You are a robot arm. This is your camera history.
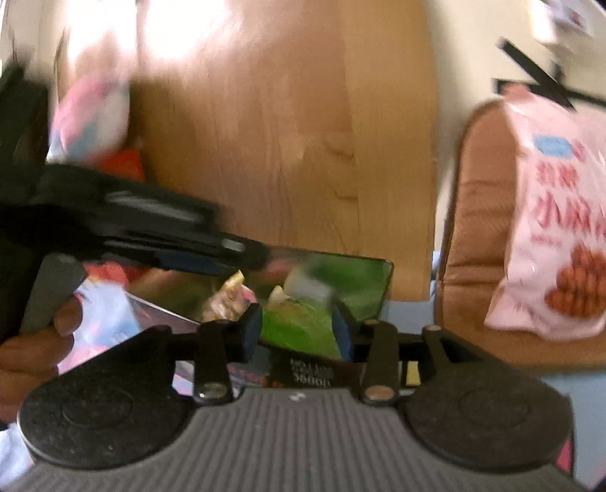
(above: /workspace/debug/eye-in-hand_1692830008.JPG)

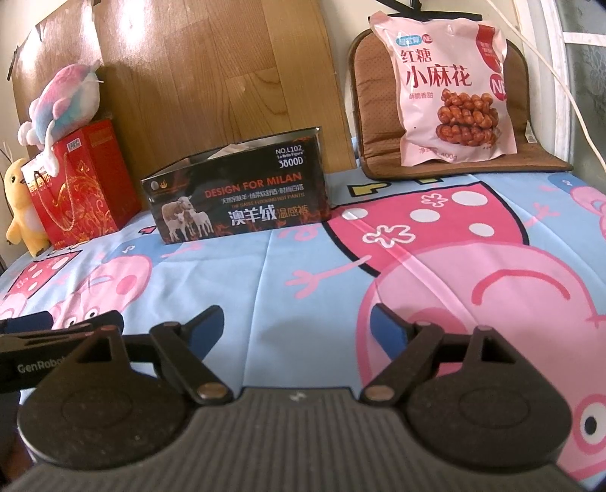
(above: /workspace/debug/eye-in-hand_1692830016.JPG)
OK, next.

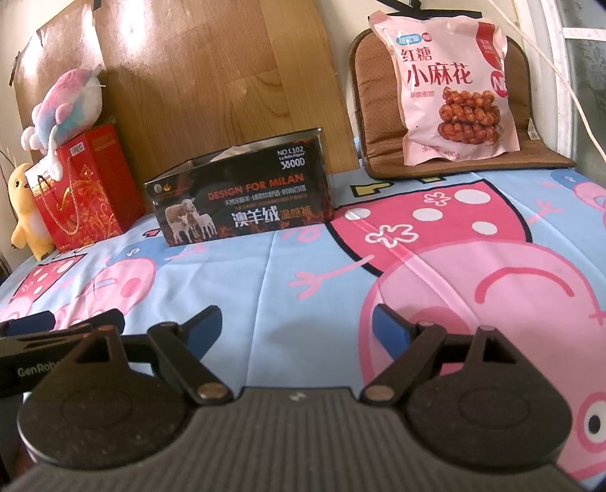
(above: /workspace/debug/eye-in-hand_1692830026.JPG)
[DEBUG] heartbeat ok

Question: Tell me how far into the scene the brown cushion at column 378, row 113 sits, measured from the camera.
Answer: About 40 cm.

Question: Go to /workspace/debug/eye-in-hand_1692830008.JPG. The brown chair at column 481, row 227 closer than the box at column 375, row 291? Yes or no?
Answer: No.

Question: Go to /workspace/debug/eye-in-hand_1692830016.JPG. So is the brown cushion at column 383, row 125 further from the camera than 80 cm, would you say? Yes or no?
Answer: No.

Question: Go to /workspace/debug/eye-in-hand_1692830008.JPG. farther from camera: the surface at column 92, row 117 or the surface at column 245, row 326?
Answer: My answer is the surface at column 92, row 117.

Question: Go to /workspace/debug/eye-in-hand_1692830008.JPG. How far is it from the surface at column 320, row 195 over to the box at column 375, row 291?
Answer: Roughly 16 cm.

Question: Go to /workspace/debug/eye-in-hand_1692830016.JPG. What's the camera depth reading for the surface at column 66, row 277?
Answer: Roughly 29 cm.

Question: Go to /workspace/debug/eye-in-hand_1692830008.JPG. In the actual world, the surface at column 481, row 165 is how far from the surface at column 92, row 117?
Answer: About 47 cm.

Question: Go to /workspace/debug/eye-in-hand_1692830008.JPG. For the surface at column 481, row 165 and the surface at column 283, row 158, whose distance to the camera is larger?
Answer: That would be the surface at column 283, row 158.

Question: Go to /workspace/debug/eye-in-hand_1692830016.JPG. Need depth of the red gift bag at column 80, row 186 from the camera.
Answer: 37 cm, roughly.

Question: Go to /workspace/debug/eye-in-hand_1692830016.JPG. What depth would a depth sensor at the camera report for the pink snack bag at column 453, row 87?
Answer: Looks like 29 cm.

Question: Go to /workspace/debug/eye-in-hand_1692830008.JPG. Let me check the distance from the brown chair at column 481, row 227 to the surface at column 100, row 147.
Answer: Best guess: 49 cm.

